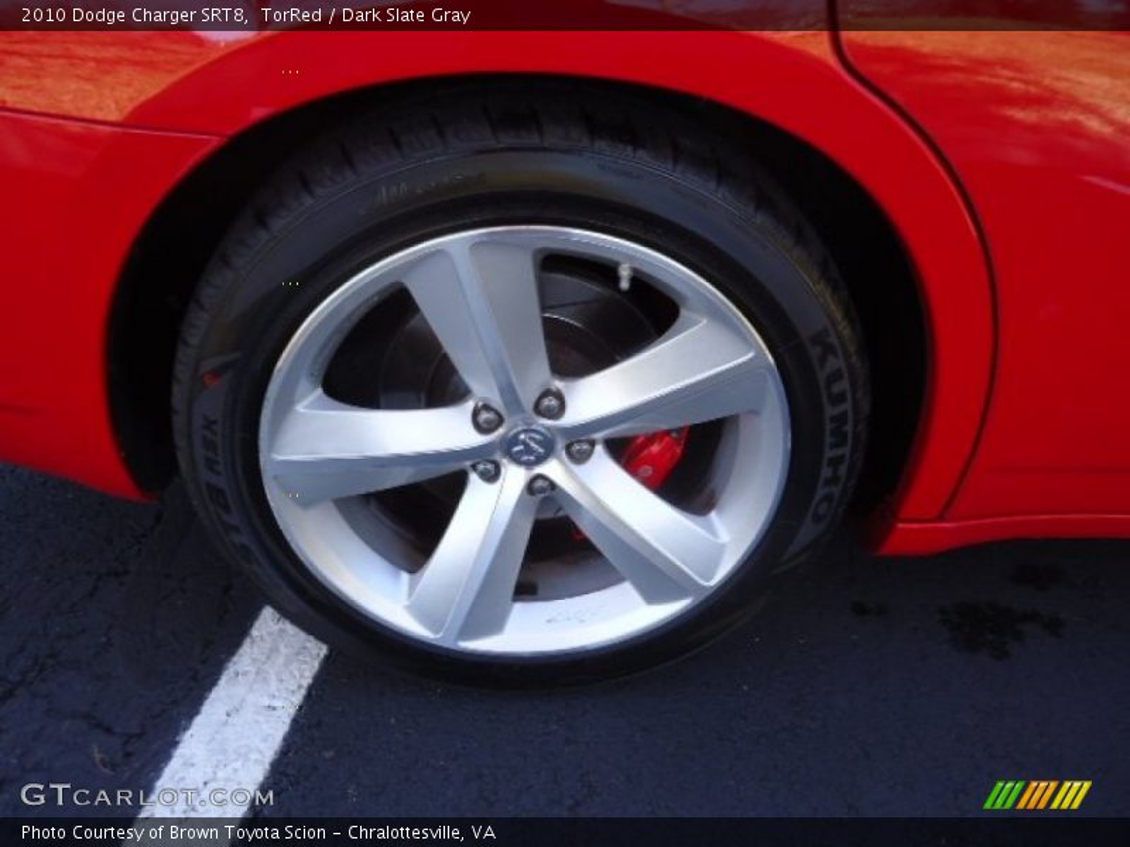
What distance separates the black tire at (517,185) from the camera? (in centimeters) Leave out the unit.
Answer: 150.8
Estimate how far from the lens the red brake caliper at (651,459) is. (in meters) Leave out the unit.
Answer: 1.770
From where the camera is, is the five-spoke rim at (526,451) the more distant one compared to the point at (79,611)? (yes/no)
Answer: no
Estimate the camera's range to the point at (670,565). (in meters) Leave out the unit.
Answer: 1.709
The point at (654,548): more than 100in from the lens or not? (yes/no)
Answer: no
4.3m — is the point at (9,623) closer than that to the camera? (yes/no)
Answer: yes
